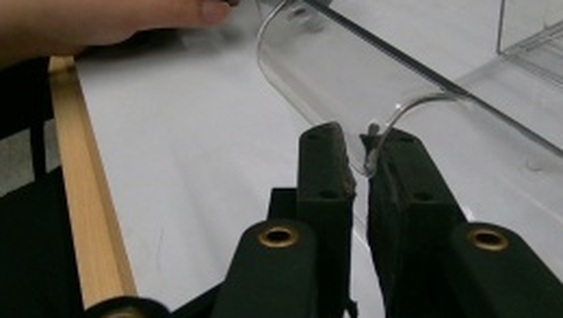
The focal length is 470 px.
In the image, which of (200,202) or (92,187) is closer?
(200,202)

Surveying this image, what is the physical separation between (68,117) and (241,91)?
13.4 cm

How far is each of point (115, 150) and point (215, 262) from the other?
0.355 ft

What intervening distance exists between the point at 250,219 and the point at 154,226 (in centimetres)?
4.5

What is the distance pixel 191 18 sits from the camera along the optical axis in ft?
1.02

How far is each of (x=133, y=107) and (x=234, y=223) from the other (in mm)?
129

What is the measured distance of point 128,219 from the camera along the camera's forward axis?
0.23m

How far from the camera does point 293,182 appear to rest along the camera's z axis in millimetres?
221

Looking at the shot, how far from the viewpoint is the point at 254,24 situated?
352 mm

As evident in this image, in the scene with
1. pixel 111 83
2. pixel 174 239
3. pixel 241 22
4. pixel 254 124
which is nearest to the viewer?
pixel 174 239

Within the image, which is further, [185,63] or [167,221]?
[185,63]

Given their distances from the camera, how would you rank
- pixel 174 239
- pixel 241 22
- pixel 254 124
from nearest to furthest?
1. pixel 174 239
2. pixel 254 124
3. pixel 241 22

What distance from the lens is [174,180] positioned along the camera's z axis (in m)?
0.24

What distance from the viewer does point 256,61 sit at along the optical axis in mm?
310

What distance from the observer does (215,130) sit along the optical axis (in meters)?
0.26

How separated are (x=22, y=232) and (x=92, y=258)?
115mm

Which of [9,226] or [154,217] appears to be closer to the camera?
[154,217]

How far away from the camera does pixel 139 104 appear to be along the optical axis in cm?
29.8

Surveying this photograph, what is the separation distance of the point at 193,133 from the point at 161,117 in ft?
0.10

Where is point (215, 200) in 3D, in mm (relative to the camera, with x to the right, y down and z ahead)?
(-31, 19, 224)

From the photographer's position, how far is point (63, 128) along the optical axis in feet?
1.09

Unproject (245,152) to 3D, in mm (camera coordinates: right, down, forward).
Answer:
(-18, -3, 244)

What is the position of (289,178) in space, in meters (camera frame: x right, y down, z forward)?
(0.004, 0.009, 0.224)
